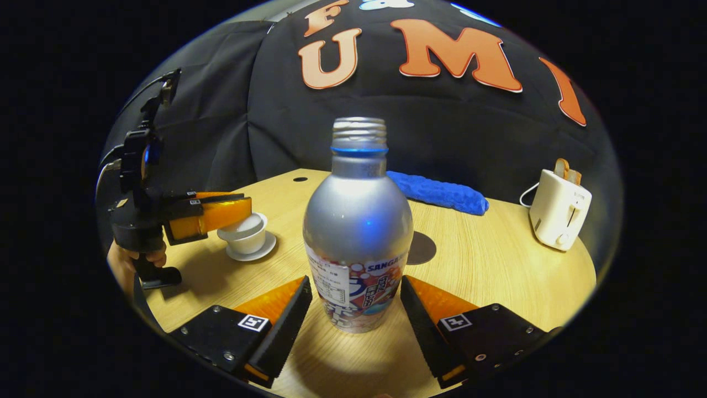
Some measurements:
**Compute the depth of the wooden desk located at [497, 265] in camera coordinates. Answer in inches. A rough figure will do.**
8

**Compute the depth of the white teacup located at [247, 234] in camera coordinates. Answer in inches. A rough figure will do.**
8

**Compute the depth of the spot at pixel [285, 146] in camera coordinates. Answer in inches. A rough figure will do.**
25

**Compute the depth of the spot at pixel [396, 218] in camera coordinates. Answer in inches. A rough figure will do.**
3

